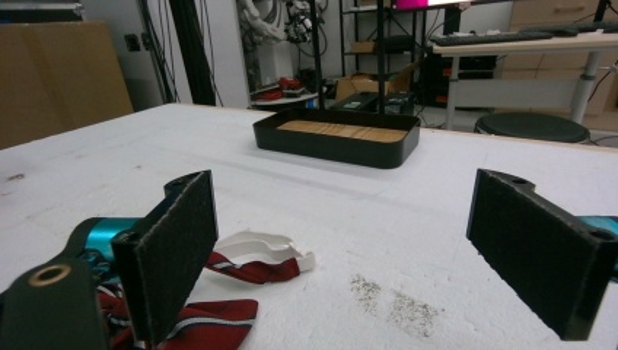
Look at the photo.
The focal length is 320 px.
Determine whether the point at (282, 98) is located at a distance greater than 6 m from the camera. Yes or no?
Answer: No
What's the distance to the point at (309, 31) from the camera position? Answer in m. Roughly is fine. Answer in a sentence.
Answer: It's about 2.9 m away.
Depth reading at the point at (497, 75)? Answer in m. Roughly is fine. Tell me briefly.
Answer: About 2.1 m.
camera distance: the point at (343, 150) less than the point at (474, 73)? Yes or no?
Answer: Yes
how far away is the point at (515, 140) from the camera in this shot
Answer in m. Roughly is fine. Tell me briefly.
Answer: Roughly 0.4 m from the viewpoint.
